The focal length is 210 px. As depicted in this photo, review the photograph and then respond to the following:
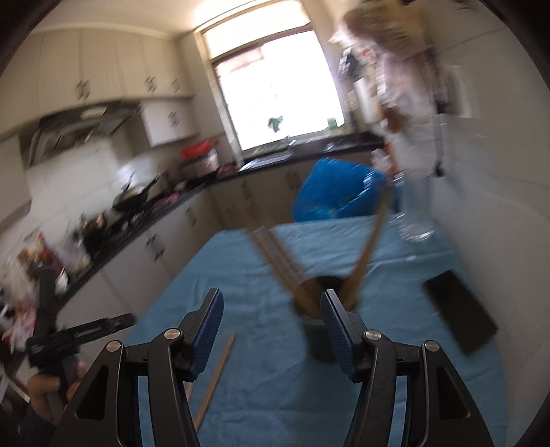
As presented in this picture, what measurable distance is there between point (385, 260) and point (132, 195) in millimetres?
1434

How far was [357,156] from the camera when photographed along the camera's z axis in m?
1.290

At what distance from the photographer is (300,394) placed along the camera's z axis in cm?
21.5

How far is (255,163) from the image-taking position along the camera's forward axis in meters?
1.751

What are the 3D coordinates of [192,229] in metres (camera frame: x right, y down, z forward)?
(-0.589, -0.061, 1.504)

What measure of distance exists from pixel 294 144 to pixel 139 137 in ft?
4.380

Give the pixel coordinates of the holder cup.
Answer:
[317,311]

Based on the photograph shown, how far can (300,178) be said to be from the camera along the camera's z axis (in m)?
1.487

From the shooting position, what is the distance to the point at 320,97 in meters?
1.640

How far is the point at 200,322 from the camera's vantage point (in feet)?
0.286

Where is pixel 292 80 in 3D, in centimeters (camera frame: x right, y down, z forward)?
(20.9, -151.4, 161.6)

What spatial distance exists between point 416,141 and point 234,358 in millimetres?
940

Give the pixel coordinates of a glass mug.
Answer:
[416,206]

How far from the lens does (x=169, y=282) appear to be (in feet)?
4.052

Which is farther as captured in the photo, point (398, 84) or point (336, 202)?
point (336, 202)

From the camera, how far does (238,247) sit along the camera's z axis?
617 millimetres

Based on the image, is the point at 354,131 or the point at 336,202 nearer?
the point at 336,202

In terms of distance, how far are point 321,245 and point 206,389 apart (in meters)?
0.399

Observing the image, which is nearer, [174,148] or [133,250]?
[133,250]

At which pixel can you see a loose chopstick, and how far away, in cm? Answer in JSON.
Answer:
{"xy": [215, 376], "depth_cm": 26.5}
